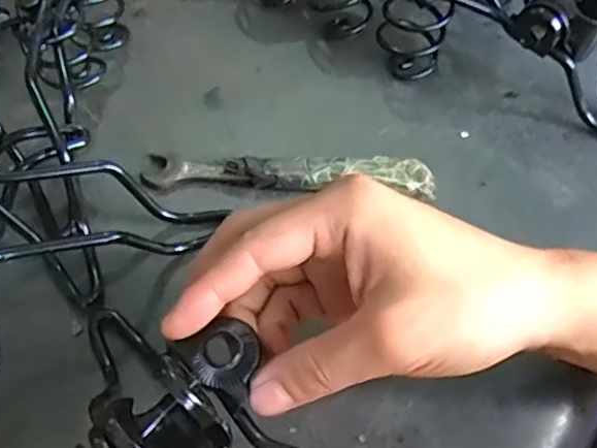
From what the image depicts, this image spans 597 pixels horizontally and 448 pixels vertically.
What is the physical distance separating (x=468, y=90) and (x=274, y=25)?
145 mm

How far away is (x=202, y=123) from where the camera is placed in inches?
16.46

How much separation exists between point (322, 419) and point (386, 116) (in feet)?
0.665

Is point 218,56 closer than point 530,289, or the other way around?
point 530,289

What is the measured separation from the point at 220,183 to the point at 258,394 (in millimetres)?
165

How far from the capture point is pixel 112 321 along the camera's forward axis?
335mm

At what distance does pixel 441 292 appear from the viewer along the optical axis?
9.27 inches

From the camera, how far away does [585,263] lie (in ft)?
0.839

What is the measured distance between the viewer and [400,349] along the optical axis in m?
0.233

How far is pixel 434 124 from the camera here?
418 millimetres

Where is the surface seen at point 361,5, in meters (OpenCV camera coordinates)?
(0.045, -0.155, 0.463)

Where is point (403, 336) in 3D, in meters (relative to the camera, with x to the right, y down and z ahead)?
(0.038, 0.040, 0.232)

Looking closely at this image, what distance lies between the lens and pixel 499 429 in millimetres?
311

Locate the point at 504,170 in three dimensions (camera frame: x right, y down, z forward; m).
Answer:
(0.124, -0.032, 0.392)

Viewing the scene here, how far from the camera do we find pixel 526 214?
1.237ft

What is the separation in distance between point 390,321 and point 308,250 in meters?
0.041

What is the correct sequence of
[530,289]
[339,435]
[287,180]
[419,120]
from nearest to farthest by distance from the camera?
[530,289] → [339,435] → [287,180] → [419,120]

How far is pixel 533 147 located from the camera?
0.408 metres

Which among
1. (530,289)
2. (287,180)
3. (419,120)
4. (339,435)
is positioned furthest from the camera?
(419,120)

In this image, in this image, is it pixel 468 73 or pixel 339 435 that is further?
pixel 468 73

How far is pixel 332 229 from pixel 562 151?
22.6 centimetres

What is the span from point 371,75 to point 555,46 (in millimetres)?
117
